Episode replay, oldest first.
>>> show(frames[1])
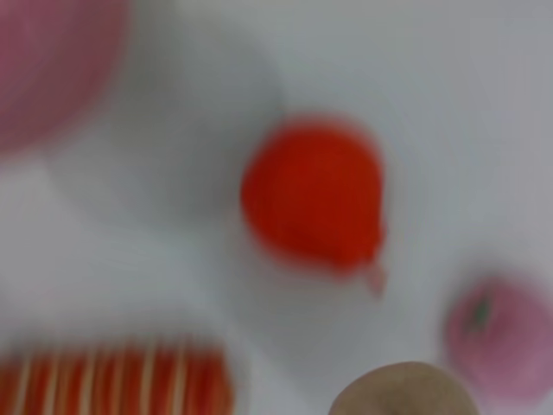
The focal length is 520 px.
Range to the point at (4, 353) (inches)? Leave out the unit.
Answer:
11.7
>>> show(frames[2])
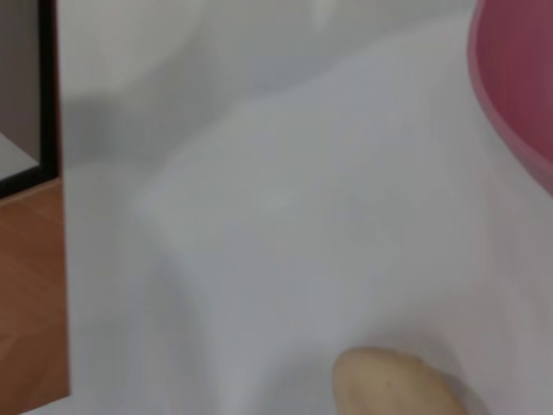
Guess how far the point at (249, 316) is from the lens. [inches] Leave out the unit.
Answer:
11.2
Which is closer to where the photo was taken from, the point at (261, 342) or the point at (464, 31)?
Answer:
point at (261, 342)
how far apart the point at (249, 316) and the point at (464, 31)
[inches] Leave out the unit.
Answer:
8.7
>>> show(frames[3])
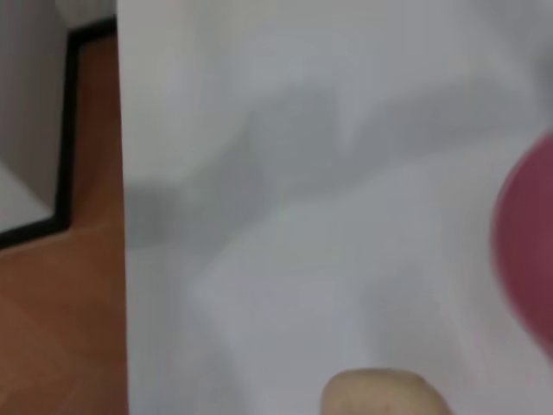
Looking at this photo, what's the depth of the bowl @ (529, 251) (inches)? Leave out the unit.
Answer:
13.7
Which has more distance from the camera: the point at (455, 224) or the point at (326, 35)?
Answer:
point at (326, 35)
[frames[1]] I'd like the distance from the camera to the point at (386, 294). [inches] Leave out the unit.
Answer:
12.2
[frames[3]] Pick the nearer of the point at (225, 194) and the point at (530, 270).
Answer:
point at (530, 270)
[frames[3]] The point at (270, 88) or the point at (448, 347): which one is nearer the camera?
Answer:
point at (448, 347)
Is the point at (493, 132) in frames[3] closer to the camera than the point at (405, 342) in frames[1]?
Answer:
no
